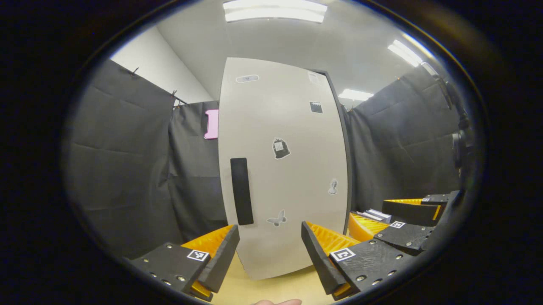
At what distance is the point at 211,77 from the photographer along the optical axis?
2.233 meters

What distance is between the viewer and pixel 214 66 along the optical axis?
1953 millimetres

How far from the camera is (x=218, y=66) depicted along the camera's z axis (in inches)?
77.65
